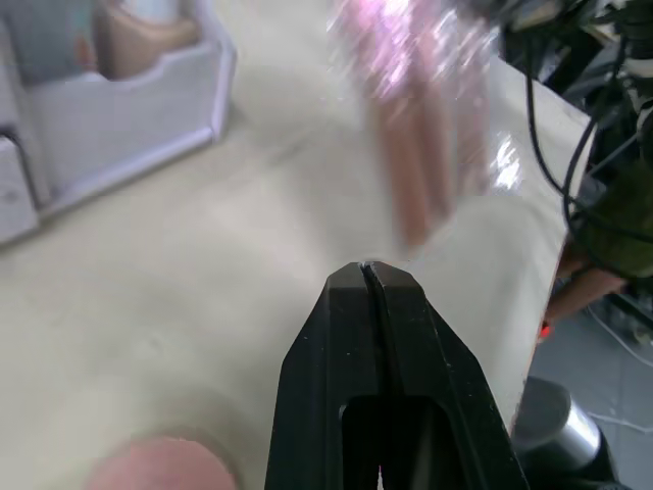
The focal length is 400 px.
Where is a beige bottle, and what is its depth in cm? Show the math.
Location: (146, 30)
Endpoints: (108, 39), (198, 39)
Size in pixels = 198 - 108 = 90 px
Real size ≈ 4.9 cm
Distance from the camera = focal length * real size / size in pixels = 400 * 4.9 / 90 = 21.8 cm
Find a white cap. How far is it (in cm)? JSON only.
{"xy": [166, 15], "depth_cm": 20.6}
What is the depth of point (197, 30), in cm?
23.1
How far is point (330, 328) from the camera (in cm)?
6.7
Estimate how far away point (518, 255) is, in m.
0.32
